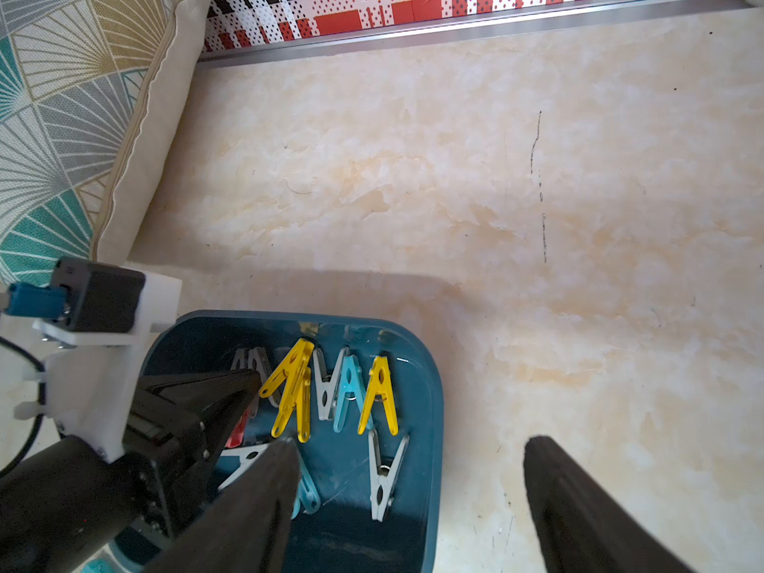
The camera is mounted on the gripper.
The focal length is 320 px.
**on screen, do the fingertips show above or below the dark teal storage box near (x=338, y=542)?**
Above.

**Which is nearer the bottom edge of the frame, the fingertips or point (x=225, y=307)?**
The fingertips.

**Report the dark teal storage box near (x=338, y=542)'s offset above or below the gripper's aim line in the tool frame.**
Down by 17.8 cm.

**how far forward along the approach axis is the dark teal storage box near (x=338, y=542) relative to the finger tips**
About 6.9 cm.

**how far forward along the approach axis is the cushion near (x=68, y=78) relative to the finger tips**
About 26.9 cm.

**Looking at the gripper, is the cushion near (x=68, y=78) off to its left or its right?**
Left.

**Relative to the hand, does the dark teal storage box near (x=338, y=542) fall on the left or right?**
Left.

